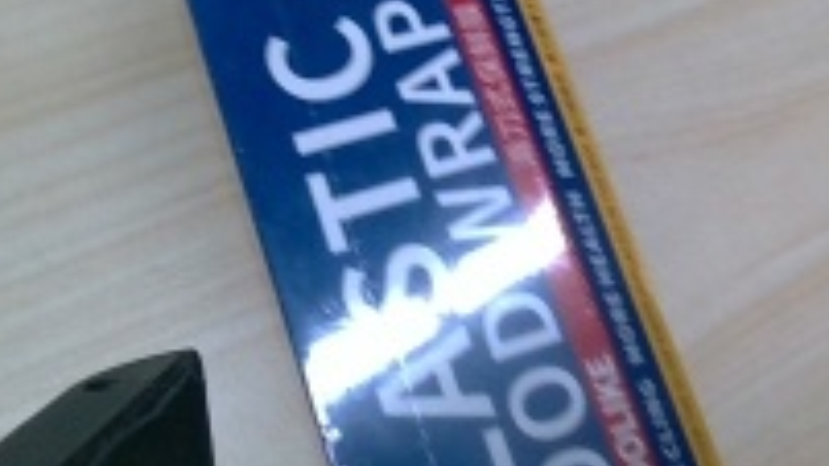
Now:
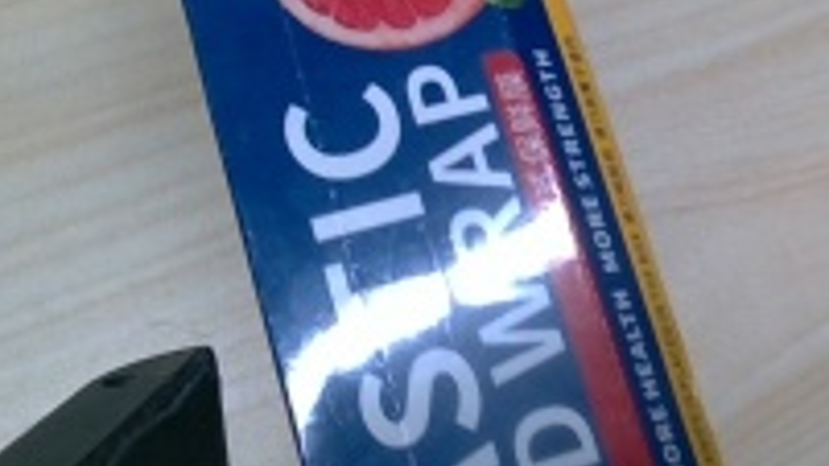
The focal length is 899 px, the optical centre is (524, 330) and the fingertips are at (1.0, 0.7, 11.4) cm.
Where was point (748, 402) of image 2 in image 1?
[707, 329]
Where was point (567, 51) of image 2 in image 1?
out of view
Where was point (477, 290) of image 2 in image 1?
[445, 194]
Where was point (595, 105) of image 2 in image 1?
[546, 35]
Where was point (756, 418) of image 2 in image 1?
[716, 344]
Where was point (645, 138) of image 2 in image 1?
[599, 92]
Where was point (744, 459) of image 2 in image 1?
[707, 381]
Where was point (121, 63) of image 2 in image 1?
[112, 35]
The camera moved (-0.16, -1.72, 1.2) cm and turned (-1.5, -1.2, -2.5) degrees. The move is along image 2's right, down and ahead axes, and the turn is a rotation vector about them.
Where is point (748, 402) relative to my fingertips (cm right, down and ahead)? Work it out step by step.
Match in image 1: (707, 329)
Lens distortion: small
Without the rotation = (707, 329) rotated by (1.5, 1.2, 2.5) degrees = (727, 314)
Parallax in y = 314 - 402 = -88 px
Pixels from centre = 314 - 330 = -16 px
Depth = (focal length · move down - pixels from centre · move ahead) / parallax = (899 · (-1.72) - (-16) · 1.2) / (-88) = (-1546.28 - (-19.2)) / (-88) = -1527.08 / (-88) = 17.4 cm
Right of the camera = (x - centre x) · depth / focal length = (748 - 524) · 17.4 / 899 = 4.3 cm
Down from the camera = (y - centre y) · depth / focal length = (402 - 330) · 17.4 / 899 = 1.4 cm
From the fingertips = (right, down, depth) - fingertips = (4.3, 1.4, 17.4) - (1.0, 0.7, 11.4) = (3.3, 0.7, 6.0) cm
Would closing now pinch that exact spot? no
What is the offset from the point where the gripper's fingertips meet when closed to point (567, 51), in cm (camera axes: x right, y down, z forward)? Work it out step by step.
Match in image 1: out of view, so can't triangulate
Depth ≈ 11.9 cm
Right of the camera = (x - centre x) · depth / focal length = (567 - 524) · 11.9 / 899 = 0.6 cm
Down from the camera = (y - centre y) · depth / focal length = (51 - 330) · 11.9 / 899 = -3.7 cm
From the fingertips = (right, down, depth) - fingertips = (0.6, -3.7, 11.9) - (1.0, 0.7, 11.4) = (-0.4, -4.4, 0.5) cm
Would closing now pinch that exact spot? no
